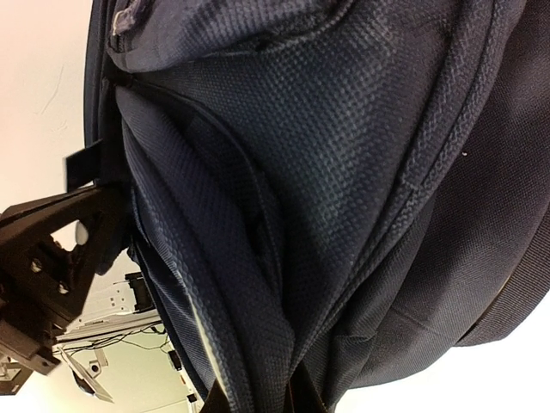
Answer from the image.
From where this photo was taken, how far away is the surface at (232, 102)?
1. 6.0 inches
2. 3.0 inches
2.
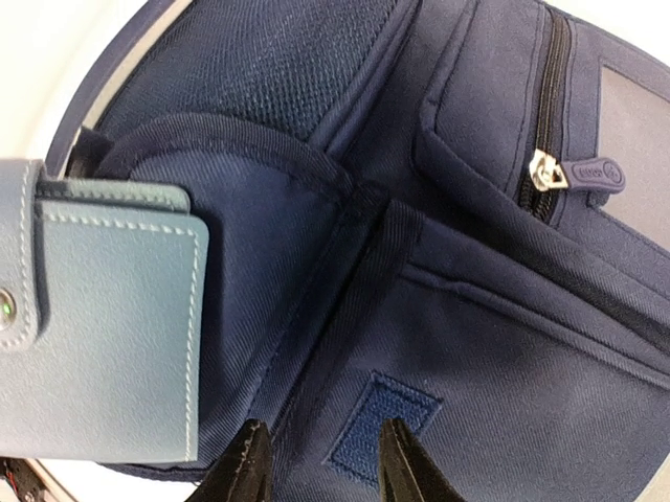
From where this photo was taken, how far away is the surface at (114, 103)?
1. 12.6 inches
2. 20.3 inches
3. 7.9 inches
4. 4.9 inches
4.
